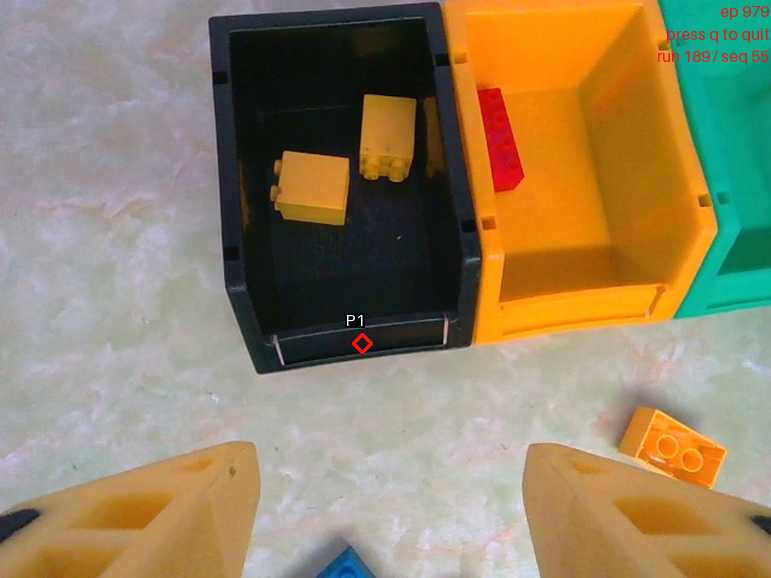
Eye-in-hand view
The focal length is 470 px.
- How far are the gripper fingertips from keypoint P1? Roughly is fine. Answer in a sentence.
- It measures 0.16 meters.
